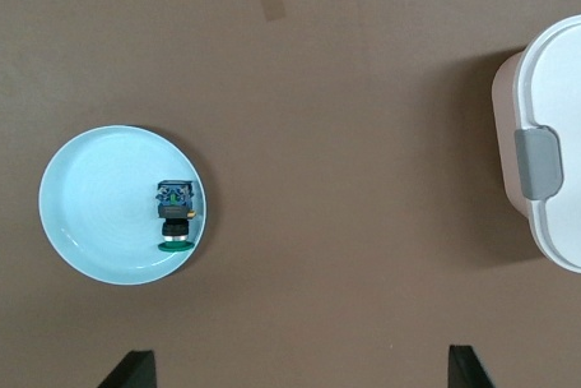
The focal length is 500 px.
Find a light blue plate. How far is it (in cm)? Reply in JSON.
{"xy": [101, 223], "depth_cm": 57.5}
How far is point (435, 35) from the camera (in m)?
0.563
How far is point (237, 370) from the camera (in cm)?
61.2
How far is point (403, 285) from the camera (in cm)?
60.7
